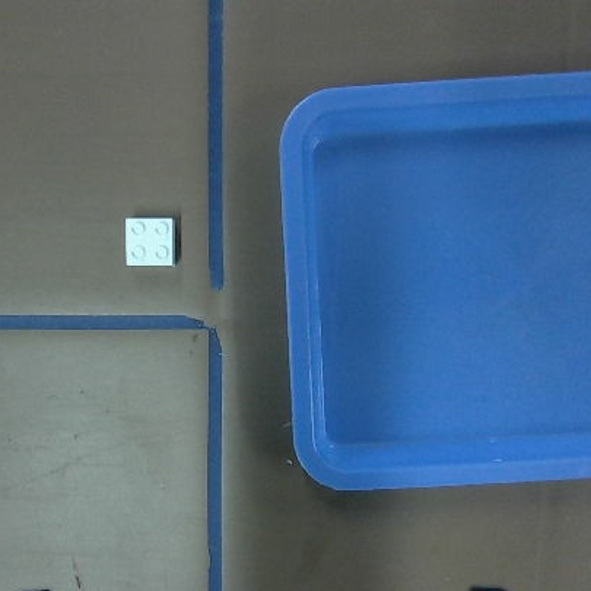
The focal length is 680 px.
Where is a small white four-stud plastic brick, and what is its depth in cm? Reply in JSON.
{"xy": [151, 237], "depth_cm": 47.0}
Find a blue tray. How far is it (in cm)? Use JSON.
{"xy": [480, 225], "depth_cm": 46.7}
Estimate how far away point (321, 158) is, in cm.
46.4
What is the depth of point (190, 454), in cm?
49.4
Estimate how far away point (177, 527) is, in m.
0.501
